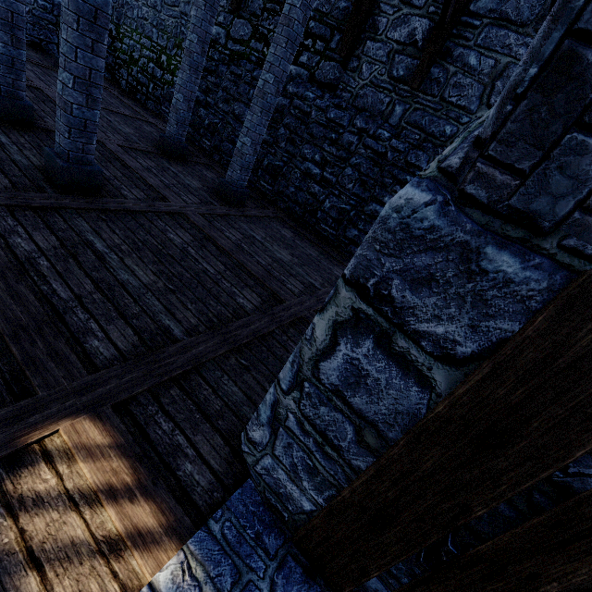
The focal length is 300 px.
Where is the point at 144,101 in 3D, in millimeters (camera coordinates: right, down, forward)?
(-6011, -7740, 11766)

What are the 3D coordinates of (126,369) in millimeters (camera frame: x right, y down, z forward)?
(-1411, 611, 2461)

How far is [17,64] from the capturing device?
4879 mm

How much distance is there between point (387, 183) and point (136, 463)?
7.04 meters

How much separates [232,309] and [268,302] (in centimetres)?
67

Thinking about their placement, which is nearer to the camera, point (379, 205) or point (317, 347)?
point (317, 347)

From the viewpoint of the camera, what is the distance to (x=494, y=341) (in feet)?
3.70

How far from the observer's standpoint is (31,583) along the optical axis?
1417mm

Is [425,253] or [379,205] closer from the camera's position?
[425,253]

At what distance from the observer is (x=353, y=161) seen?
724 centimetres

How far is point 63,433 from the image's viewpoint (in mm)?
1918

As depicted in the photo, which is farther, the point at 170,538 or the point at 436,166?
the point at 170,538

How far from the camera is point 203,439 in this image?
232cm

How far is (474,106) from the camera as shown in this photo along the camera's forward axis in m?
6.11

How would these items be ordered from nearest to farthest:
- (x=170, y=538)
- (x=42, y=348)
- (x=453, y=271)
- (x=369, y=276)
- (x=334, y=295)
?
(x=453, y=271) → (x=369, y=276) → (x=334, y=295) → (x=170, y=538) → (x=42, y=348)

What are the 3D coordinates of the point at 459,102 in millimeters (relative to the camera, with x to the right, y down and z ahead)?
(3441, -4084, 6238)

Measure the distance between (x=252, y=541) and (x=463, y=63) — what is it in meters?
8.46

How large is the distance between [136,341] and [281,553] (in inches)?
80.8

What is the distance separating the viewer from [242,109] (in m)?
8.75

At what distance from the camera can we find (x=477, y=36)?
19.3ft

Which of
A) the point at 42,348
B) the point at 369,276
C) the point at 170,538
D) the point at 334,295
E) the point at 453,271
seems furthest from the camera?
the point at 42,348

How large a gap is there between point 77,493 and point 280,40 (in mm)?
7108

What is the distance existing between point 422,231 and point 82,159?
4.99 meters
